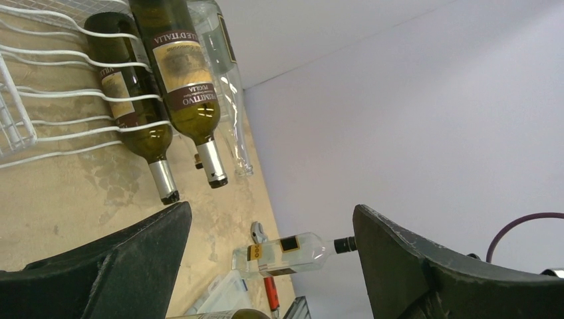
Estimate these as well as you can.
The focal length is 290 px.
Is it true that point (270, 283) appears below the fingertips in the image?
yes
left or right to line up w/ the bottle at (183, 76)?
left
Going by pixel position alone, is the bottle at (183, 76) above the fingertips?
yes
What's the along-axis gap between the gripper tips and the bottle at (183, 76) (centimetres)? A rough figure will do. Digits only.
26
